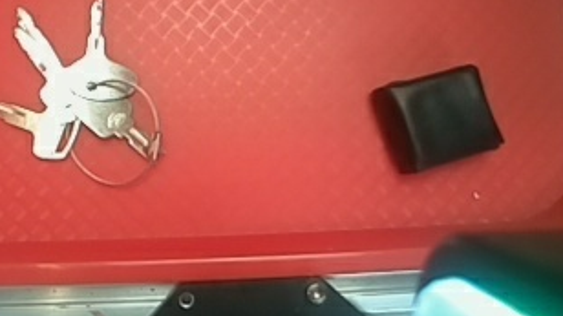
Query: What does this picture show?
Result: A bunch of keys on a ring and a small black block-like object lie on a textured red surface, with part of a gripper at the bottom edge.
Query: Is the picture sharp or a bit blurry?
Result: A bit blurry.
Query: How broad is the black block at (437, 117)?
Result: 0.048 m
